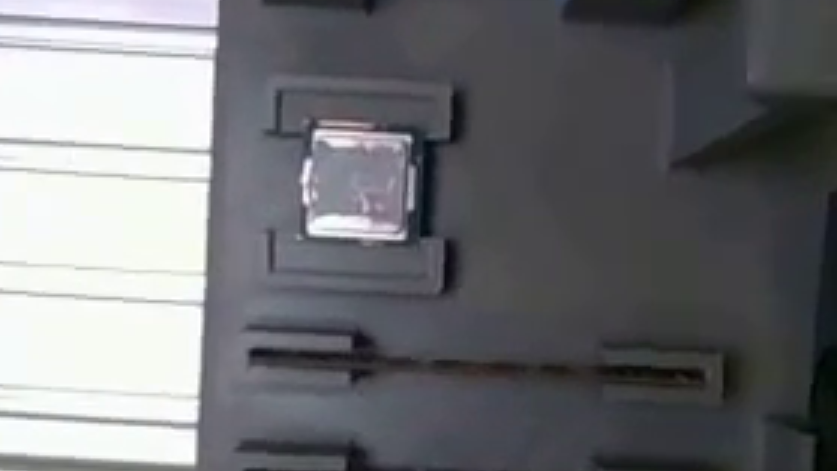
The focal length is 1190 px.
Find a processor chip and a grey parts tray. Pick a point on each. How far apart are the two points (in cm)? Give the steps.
Processor chip: pixel (361, 169), depth ≈ 35.8 cm
Grey parts tray: pixel (514, 241), depth ≈ 36.9 cm
Offset in the image plane ≈ 5.1 cm
Depth offset = 36.9 − 35.8 = 1.1 cm
Straight-line distance = √(offset in the image plane² + depth offset²) = √(5.1² + 1.1²) = 5.2 cm
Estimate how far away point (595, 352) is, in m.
0.370
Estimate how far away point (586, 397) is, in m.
0.370
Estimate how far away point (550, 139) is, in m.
0.369
